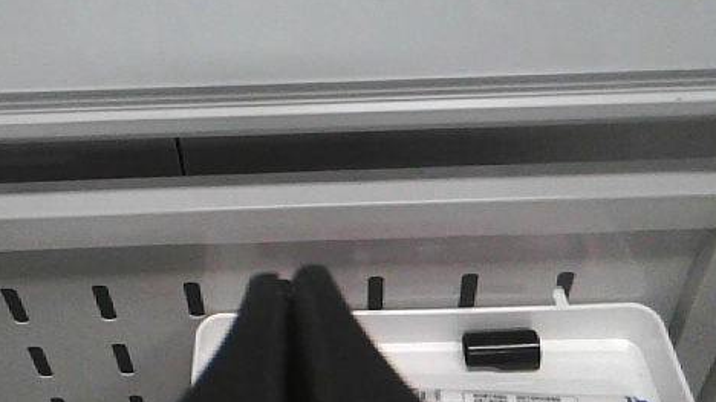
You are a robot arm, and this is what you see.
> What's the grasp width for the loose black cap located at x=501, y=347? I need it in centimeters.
About 1.8 centimeters.
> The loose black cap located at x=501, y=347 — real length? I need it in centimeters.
It comes to about 3.3 centimeters.
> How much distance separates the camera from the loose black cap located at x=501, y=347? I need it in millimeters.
Looks like 328 millimeters.
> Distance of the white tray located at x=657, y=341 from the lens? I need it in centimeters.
31.5 centimeters.
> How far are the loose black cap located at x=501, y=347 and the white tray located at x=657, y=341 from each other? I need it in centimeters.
Approximately 6.3 centimeters.
